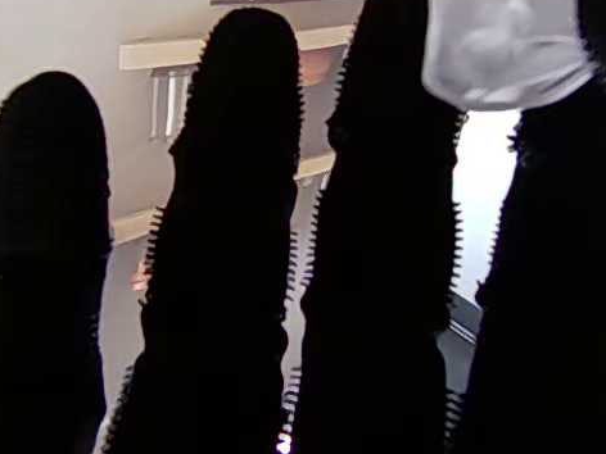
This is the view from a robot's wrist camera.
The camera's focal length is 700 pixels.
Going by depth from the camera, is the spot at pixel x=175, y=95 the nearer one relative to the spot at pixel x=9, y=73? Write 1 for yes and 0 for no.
0
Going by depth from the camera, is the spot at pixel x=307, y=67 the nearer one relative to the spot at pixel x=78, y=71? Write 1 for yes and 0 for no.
0
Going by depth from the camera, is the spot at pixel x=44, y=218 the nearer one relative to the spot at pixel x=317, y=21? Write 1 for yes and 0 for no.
1
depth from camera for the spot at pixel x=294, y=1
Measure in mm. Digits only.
799
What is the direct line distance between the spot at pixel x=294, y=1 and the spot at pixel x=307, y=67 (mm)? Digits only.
91
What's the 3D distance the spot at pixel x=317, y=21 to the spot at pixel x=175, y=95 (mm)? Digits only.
210
